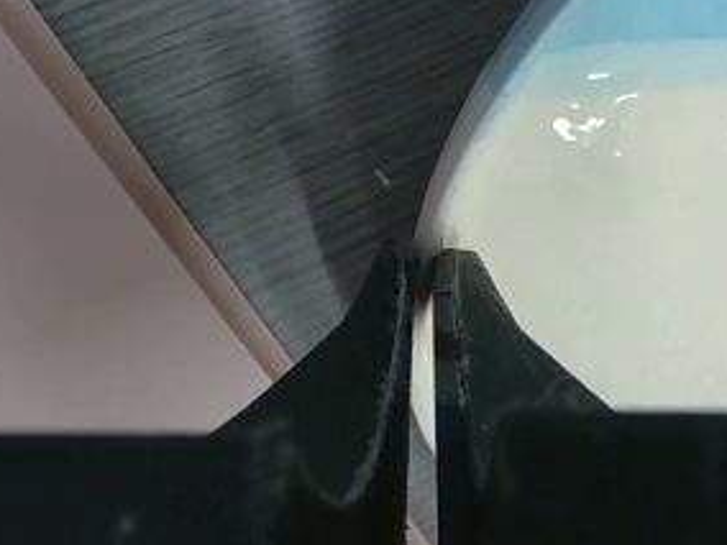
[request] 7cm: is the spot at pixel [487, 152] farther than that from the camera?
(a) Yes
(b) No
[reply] a
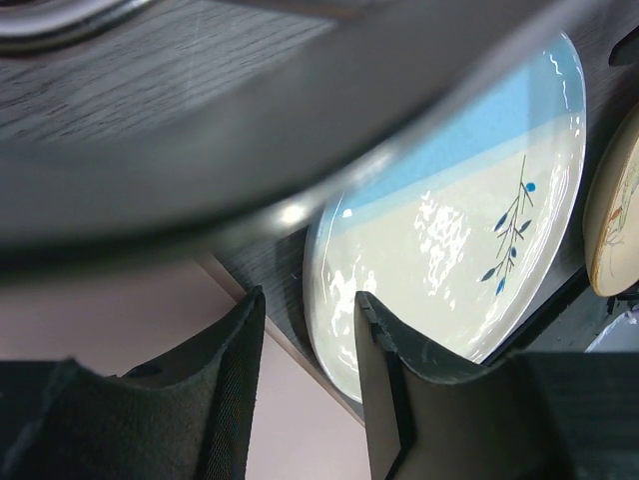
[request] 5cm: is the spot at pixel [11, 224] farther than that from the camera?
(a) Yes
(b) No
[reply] a
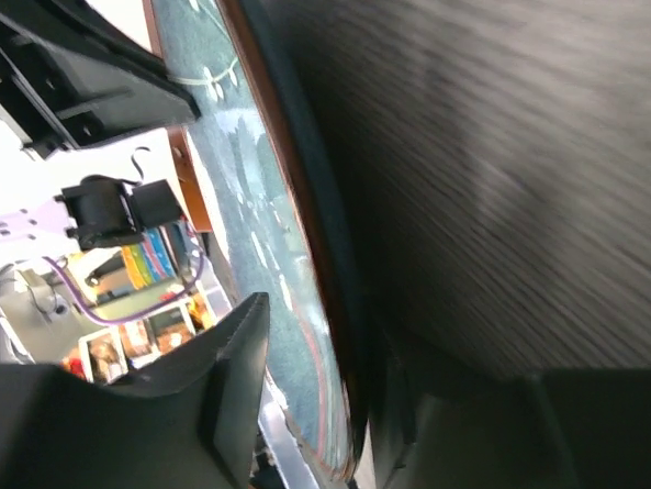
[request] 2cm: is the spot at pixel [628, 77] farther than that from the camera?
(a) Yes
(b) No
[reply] a
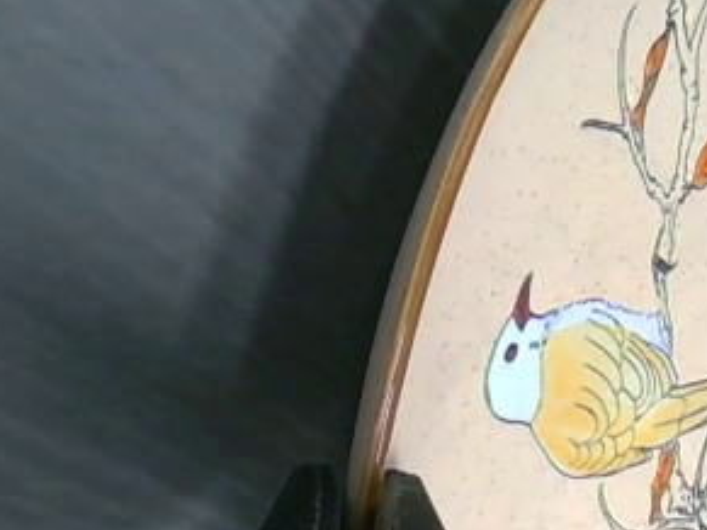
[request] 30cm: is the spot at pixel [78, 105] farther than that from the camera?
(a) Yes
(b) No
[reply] b
